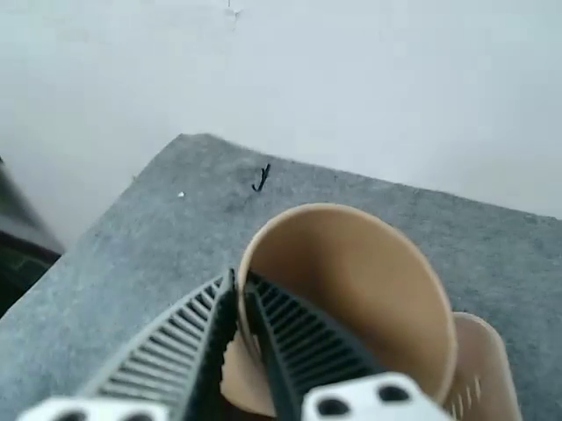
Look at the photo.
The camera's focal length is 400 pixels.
[INFO] the surface at (x=125, y=209) depth from viewpoint: 47 centimeters
[INFO] the surface at (x=54, y=241) depth from viewpoint: 107 centimeters
[INFO] the surface at (x=271, y=53) depth from viewpoint: 45 centimeters
